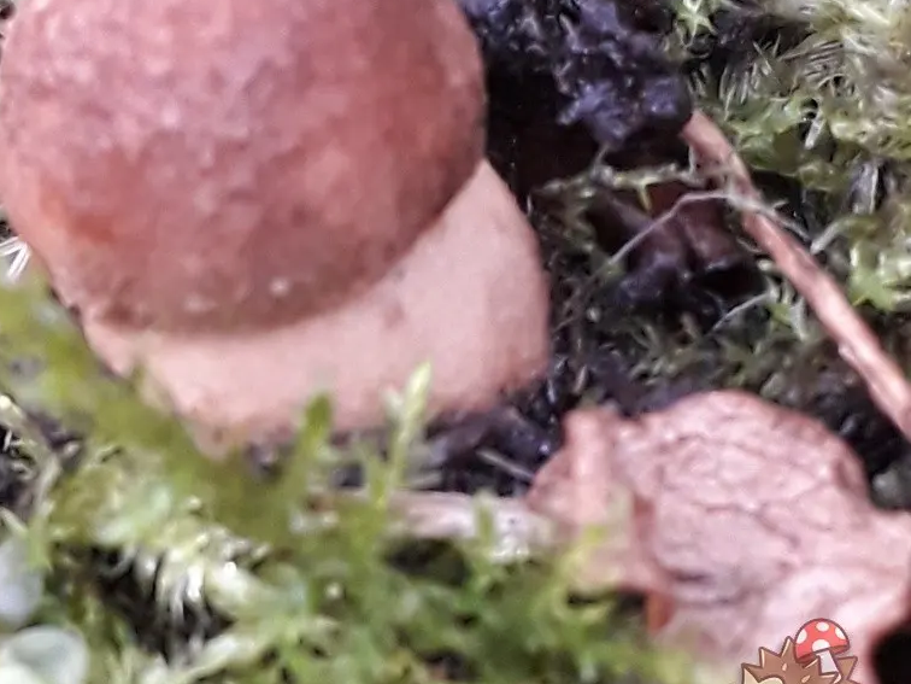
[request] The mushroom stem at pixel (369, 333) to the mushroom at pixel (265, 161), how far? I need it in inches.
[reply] ~0.5 in
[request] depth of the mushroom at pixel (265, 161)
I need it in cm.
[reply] ~8.3 cm
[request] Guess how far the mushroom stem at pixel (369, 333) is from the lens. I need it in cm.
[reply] ~9.1 cm
